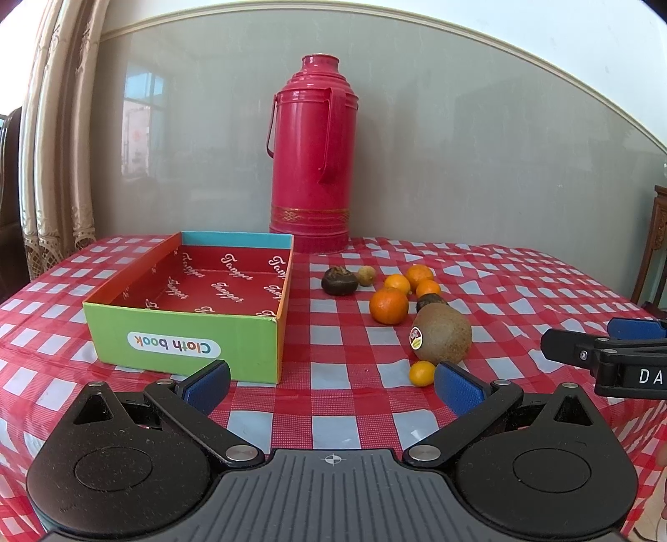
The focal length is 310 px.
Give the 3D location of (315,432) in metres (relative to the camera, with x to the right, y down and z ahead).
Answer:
(-0.011, 0.093, 0.185)

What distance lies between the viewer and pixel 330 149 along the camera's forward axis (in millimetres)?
438

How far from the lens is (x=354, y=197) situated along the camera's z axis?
0.65 metres

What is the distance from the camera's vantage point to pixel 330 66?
1.459 ft

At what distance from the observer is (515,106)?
58.3 centimetres

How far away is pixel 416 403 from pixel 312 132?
419 millimetres

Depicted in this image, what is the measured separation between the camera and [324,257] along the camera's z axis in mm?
510

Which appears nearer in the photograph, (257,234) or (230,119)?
(257,234)

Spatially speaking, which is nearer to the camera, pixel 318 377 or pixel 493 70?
pixel 318 377

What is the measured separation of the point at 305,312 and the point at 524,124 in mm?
730

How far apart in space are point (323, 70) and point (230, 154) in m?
0.27

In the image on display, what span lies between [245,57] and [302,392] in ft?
2.17

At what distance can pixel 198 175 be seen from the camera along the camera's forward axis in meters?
0.60

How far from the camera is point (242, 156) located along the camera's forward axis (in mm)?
598

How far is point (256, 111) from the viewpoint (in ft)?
1.85

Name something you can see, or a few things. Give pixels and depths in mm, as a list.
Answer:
- tall red thermos (313, 159): 468 mm
- big brown kiwi (443, 332): 245 mm
- red-and-white cloth (342, 375): 242 mm
- tiny orange kumquat (422, 372): 230 mm
- open box (188, 329): 198 mm

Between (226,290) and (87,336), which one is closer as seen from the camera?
(87,336)

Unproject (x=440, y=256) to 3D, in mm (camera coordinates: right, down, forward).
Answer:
(210, -62, 582)
